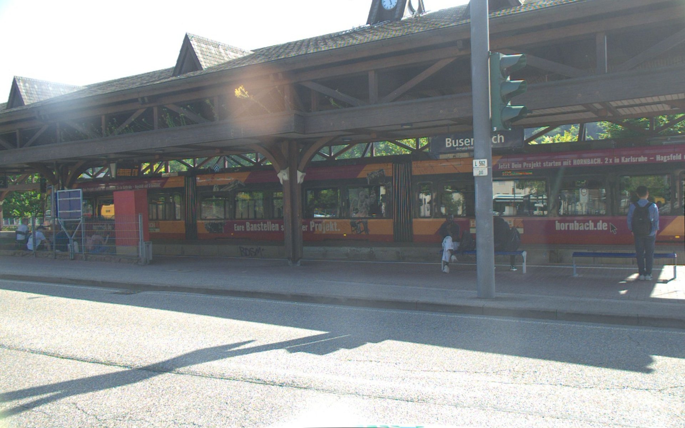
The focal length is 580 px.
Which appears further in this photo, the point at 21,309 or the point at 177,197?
the point at 177,197

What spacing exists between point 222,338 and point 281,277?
5.51m

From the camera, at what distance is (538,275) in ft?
39.0

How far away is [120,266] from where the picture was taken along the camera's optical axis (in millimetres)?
15728

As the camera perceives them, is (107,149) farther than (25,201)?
No

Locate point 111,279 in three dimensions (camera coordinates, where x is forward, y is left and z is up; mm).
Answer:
(12435, 5111, -1417)

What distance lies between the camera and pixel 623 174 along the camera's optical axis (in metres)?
18.1

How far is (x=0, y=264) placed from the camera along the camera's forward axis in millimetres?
17396

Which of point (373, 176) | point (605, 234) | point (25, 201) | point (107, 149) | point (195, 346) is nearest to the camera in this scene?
point (195, 346)

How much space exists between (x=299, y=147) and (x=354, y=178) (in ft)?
22.1

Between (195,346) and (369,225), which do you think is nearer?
(195,346)

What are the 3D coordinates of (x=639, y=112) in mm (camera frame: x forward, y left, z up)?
(11752, -5949, 1898)

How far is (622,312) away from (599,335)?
1.02m

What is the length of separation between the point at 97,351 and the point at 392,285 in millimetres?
5743

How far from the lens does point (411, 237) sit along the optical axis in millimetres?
21814

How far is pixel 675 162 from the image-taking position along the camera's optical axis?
57.1ft

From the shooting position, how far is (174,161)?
1908 centimetres

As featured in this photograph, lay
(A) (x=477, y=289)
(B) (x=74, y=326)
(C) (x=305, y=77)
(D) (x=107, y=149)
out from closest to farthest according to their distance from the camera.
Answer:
1. (B) (x=74, y=326)
2. (A) (x=477, y=289)
3. (C) (x=305, y=77)
4. (D) (x=107, y=149)

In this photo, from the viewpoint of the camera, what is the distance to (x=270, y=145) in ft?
46.2

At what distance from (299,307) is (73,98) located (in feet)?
53.8

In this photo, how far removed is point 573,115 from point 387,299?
5.78 metres

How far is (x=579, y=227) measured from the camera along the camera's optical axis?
61.6 feet

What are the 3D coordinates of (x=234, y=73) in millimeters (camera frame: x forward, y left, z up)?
(14677, 2898, 3324)
